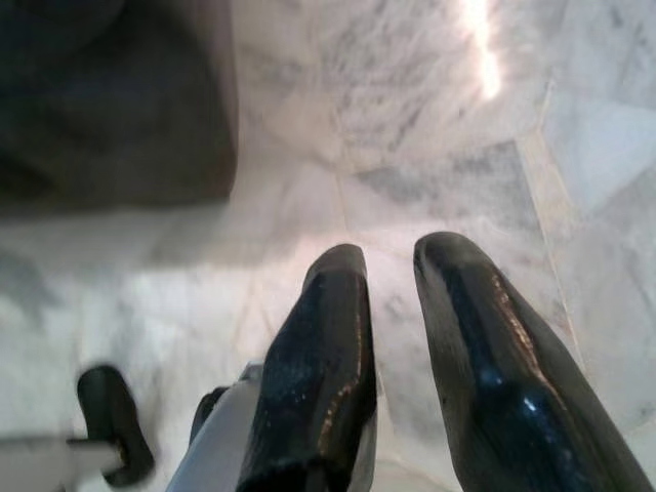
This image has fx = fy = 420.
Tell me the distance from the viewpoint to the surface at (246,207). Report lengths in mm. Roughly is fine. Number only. 670
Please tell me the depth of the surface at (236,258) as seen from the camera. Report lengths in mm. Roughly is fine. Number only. 657
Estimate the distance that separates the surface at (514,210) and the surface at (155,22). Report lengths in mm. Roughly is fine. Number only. 607
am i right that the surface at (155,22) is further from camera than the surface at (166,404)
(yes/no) No.
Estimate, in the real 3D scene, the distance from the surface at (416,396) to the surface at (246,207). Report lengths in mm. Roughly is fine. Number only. 400
